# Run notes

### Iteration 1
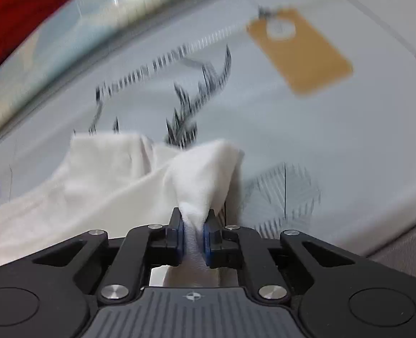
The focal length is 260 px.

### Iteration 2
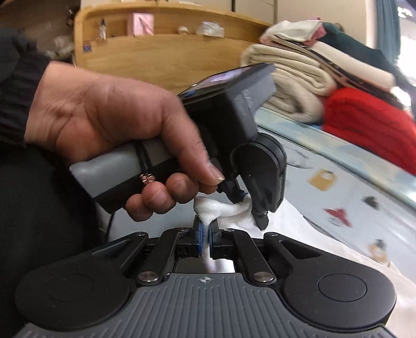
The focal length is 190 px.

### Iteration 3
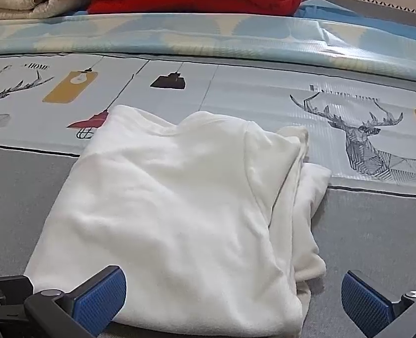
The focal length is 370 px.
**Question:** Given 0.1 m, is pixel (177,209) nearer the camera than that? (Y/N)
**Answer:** N

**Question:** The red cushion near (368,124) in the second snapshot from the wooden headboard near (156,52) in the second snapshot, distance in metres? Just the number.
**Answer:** 1.094

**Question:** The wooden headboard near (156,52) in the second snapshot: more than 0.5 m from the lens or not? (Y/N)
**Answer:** Y

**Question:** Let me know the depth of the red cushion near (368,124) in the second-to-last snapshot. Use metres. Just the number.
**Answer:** 0.610

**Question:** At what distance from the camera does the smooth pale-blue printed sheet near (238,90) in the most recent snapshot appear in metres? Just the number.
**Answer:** 0.593

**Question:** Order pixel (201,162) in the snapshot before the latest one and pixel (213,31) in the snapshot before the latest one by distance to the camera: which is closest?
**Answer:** pixel (201,162) in the snapshot before the latest one

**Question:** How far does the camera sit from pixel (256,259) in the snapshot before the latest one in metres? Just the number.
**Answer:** 0.068

